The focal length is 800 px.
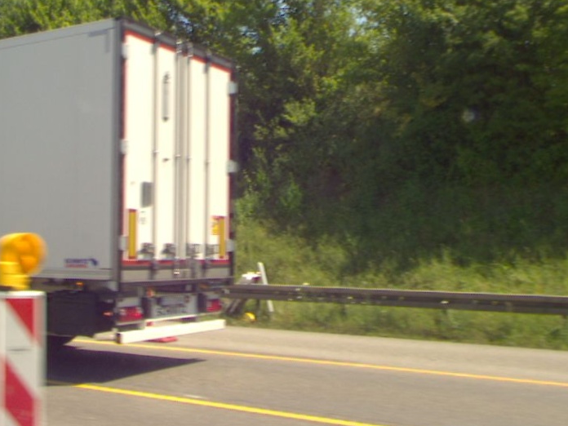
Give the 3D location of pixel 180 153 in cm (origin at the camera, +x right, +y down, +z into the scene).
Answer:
(-119, -66, 905)

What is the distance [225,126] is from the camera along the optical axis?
998cm

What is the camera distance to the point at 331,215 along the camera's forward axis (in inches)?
884

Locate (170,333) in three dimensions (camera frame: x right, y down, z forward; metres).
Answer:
(-1.31, 1.34, 9.12)

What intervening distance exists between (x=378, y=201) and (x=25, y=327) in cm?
1927

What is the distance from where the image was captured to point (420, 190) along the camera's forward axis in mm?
21897

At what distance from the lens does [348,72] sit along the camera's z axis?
81.6 feet

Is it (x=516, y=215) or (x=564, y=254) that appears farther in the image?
(x=516, y=215)

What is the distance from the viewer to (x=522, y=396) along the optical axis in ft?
28.7

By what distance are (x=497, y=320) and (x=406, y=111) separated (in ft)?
34.7

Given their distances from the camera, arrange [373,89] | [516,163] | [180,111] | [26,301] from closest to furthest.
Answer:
[26,301] → [180,111] → [516,163] → [373,89]

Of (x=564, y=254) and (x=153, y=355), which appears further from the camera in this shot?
(x=564, y=254)

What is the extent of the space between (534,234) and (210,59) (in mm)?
11457

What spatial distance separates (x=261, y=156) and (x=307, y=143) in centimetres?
1401

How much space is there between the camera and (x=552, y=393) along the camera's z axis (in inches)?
353

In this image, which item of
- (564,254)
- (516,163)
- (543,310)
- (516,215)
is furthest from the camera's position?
(516,163)

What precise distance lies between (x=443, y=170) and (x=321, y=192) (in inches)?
145

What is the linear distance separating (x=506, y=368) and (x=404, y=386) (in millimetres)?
2196

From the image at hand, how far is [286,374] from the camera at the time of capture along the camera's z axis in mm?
9812

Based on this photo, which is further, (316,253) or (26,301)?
(316,253)

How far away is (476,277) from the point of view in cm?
1792

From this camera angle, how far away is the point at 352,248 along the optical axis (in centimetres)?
2058

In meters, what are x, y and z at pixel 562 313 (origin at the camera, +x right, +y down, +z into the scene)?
(4.43, 1.57, 13.68)
